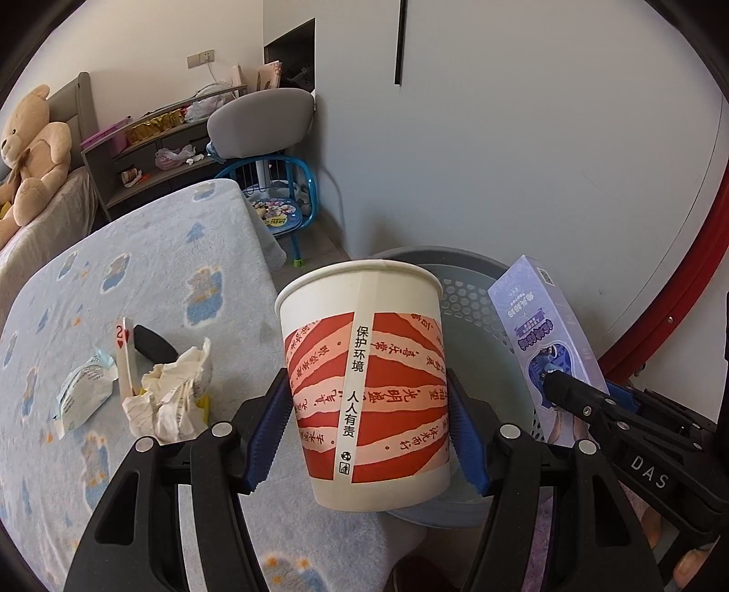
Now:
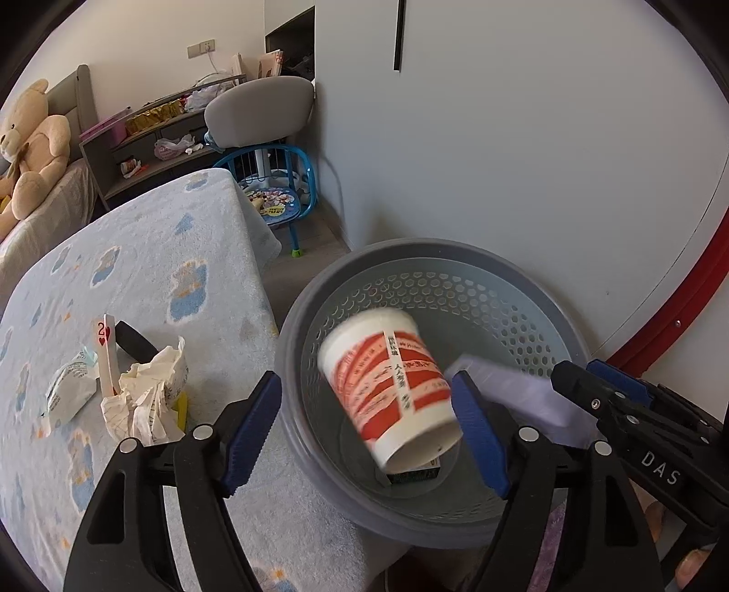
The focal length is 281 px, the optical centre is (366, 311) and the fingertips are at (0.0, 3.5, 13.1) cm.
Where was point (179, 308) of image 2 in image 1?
[196, 312]
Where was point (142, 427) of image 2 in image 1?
[168, 424]
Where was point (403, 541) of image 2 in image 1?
[422, 525]
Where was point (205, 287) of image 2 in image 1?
[222, 292]
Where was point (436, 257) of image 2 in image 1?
[439, 264]
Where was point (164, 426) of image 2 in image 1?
[193, 422]
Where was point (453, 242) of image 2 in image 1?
[456, 250]
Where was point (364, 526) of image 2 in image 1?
[386, 511]
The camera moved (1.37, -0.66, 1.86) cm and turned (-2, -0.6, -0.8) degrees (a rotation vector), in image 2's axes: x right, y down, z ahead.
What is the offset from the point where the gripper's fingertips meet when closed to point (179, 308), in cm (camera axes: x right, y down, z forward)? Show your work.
Same point in image 1: (196, 312)
Lens distortion: too large to triangulate
Estimated depth: about 23.5 cm
Right of the camera: about -18.6 cm
Down from the camera: about -0.3 cm
From the fingertips = (right, down, depth) - fingertips = (-18.6, -0.3, 23.5) - (0.0, 3.5, 13.1) = (-18.6, -3.8, 10.4) cm
Between the fingers? no
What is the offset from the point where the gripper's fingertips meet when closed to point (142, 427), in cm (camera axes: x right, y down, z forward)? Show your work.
Same point in image 1: (168, 424)
Lens distortion: too large to triangulate
Estimated depth: about 12.4 cm
Right of the camera: about -14.2 cm
Down from the camera: about 7.4 cm
From the fingertips = (right, down, depth) - fingertips = (-14.2, 7.4, 12.4) - (0.0, 3.5, 13.1) = (-14.2, 3.9, -0.7) cm
Between the fingers? no
